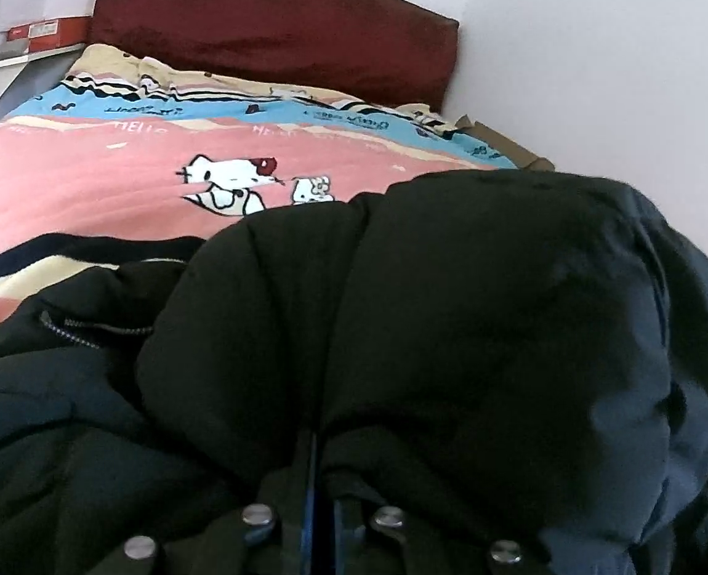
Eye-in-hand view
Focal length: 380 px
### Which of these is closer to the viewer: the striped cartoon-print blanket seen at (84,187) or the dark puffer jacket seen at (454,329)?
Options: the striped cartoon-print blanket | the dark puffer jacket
the dark puffer jacket

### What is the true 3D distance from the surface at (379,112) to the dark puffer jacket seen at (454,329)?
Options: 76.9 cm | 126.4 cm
126.4 cm

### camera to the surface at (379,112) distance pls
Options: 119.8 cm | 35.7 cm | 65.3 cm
119.8 cm

